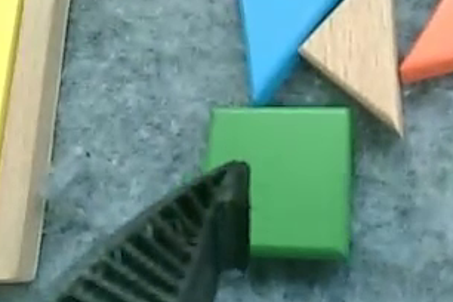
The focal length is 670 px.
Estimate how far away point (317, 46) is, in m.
0.165
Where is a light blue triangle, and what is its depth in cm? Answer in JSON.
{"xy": [284, 6], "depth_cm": 17.2}
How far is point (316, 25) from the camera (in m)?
0.170
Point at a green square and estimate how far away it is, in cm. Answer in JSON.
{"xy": [295, 150], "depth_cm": 15.6}
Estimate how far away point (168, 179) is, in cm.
16.9
